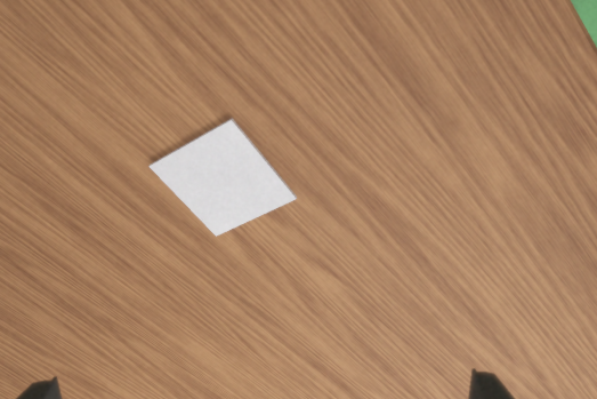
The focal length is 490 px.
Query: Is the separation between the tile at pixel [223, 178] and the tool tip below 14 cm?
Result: nope
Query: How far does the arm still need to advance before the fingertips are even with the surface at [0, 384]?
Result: Around 24.1 cm forward.
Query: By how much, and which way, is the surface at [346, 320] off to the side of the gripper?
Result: Just about 3.1 cm to the right.
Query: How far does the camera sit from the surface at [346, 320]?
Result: Depth: 32.5 cm.
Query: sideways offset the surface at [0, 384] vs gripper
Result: Looks like 24.7 cm to the left.
